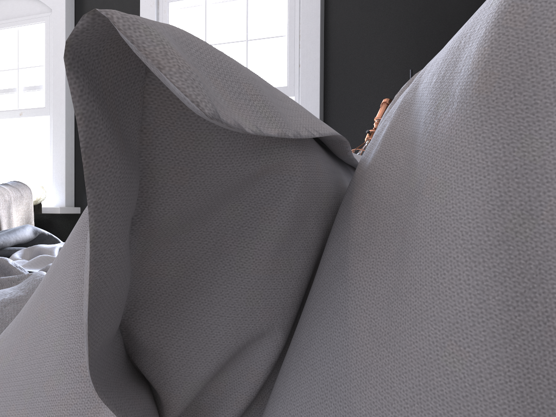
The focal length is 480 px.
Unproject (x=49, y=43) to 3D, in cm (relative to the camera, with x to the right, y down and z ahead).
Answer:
(-246, -188, 519)

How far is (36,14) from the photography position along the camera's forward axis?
525 cm

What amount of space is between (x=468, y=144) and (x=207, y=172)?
0.14 meters

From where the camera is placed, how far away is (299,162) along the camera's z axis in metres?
0.32

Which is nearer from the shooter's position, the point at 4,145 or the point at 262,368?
the point at 262,368

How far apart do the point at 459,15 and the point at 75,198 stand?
4.16m

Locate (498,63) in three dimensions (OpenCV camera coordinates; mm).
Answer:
(109, -77, 238)

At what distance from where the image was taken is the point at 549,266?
220 millimetres

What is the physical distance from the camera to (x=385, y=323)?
0.27 meters

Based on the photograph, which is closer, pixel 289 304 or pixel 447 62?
pixel 447 62

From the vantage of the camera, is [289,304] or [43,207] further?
[43,207]

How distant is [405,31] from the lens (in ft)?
13.3

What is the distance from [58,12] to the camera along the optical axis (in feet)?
16.8

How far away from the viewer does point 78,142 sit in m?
5.21

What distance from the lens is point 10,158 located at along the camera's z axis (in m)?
5.50

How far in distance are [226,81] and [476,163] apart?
128 millimetres

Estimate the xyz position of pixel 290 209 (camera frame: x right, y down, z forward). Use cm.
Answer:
(1, -1, 33)

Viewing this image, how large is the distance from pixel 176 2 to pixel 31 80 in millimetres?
1927

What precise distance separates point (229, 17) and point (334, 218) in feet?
14.9

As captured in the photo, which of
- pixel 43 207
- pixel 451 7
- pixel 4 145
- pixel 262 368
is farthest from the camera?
pixel 4 145

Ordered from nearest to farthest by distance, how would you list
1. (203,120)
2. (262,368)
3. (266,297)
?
(203,120) → (266,297) → (262,368)

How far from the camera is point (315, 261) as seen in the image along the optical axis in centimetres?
36

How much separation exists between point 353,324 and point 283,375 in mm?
79
